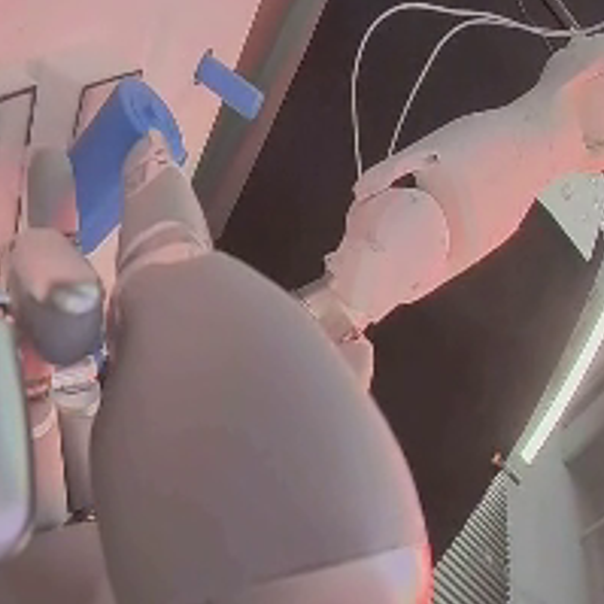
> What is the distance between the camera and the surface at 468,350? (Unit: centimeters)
110.7 cm
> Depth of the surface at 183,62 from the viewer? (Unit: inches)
8.4 in
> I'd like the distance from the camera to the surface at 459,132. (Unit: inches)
16.0 in
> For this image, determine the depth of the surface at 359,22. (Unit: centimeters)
69.2 cm
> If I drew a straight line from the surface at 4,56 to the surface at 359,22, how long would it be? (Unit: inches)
28.3 in
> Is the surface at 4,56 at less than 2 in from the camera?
nope
